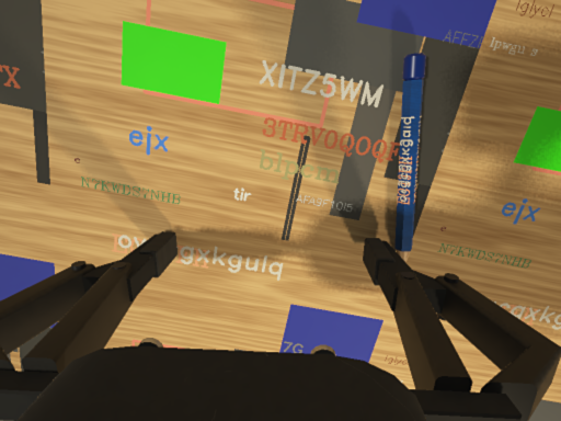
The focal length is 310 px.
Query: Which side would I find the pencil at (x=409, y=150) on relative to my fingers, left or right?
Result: Right
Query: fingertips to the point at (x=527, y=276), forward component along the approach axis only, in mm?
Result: 6 millimeters
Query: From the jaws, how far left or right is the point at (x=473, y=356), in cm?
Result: 11 centimeters right
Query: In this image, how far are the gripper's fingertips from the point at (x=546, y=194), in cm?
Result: 13 centimeters
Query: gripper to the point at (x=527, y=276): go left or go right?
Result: Right
